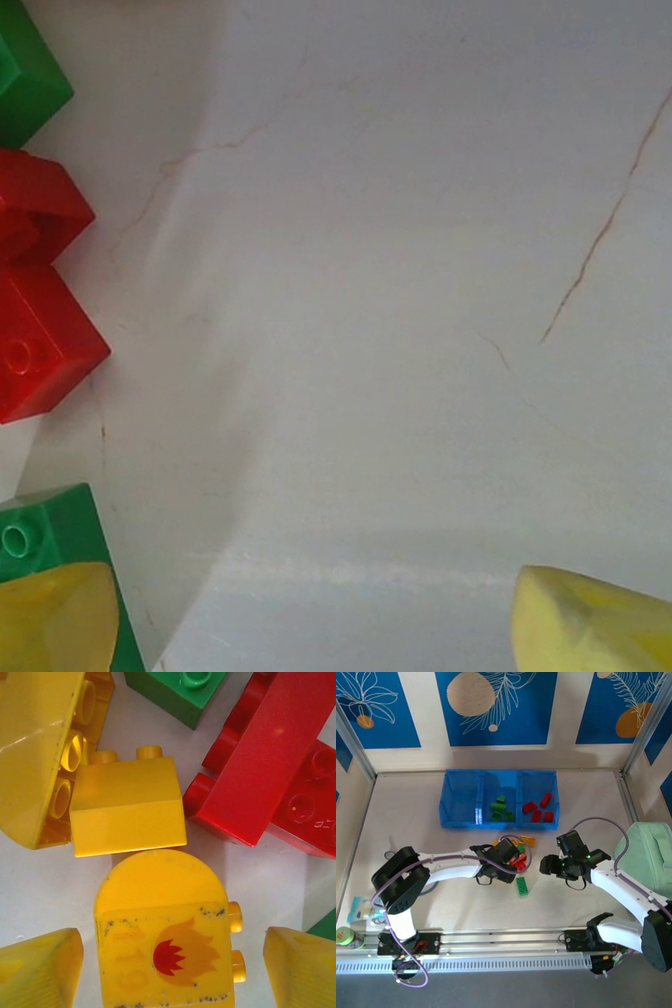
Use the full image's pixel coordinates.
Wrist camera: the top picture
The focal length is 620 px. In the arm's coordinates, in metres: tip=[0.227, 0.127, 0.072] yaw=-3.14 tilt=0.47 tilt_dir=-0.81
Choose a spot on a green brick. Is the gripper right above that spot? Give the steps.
Green brick: pixel (44, 539)
Going straight down, the gripper lands at: (394, 482)
Error right in the picture: about -0.092 m
Error up in the picture: about -0.022 m
Picture right, in the arm's axes = (cos(yaw), sin(yaw)) = (cos(-3.14), sin(-3.14)) = (-1.000, -0.002)
Picture up, in the arm's axes = (-sin(yaw), cos(yaw)) = (0.002, -1.000)
Move = error right * picture right + error up * picture up = -0.092 * (-1.000, -0.002) + (-0.022) * (0.002, -1.000) = (0.092, 0.022) m
Goal = tip + move = (0.227, 0.127) + (0.092, 0.022) = (0.319, 0.149) m
Distance to move = sqrt(0.092^2 + 0.022^2) = 0.095 m
Lined up (within 0.02 m)? 0.095 >= 0.02, so no
